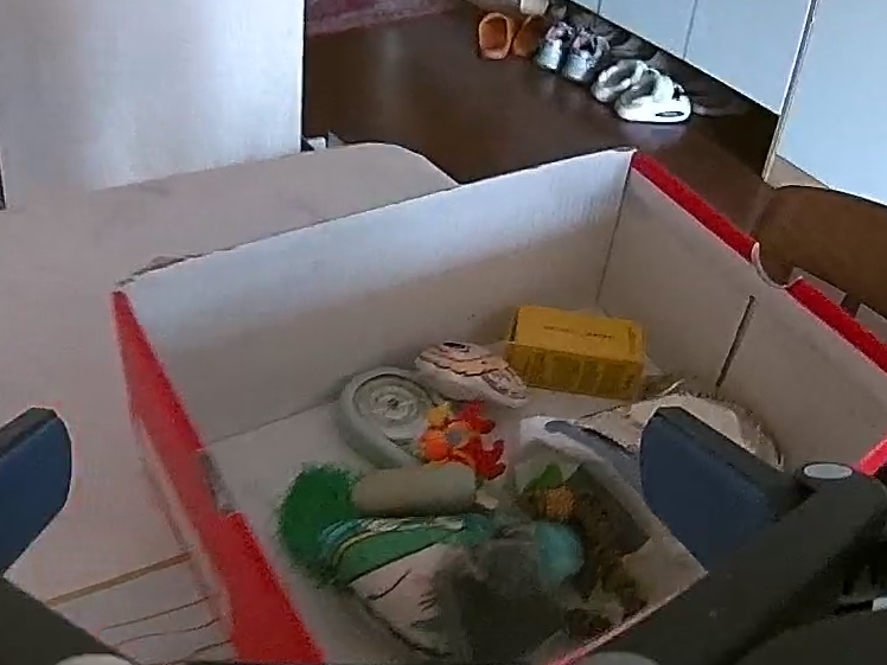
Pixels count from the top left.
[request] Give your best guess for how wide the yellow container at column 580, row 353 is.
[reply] 4.0 cm
